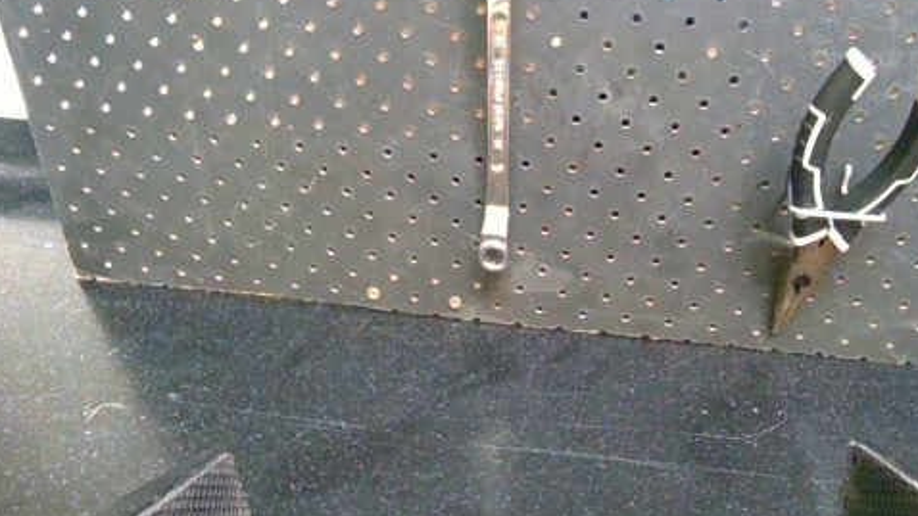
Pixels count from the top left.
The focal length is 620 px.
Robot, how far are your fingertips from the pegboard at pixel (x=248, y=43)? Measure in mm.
It's 319 millimetres.
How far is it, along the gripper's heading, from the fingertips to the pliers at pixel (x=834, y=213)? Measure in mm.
About 217 millimetres along the axis.
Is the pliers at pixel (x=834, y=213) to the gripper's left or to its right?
Going by the photo, right.
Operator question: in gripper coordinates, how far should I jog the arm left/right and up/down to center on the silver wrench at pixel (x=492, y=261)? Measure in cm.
To center the silver wrench at pixel (x=492, y=261) on the tool axis, the gripper moves 3.8 centimetres to the left and 9.4 centimetres down.
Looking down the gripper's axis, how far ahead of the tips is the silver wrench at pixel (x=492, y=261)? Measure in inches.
I'd say 10.1 inches.
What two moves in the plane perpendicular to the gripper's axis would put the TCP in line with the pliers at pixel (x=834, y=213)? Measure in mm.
In the gripper's frame, pointing the fingers straight at the pliers at pixel (x=834, y=213) calls for a shift of 135 millimetres to the right and 41 millimetres down.
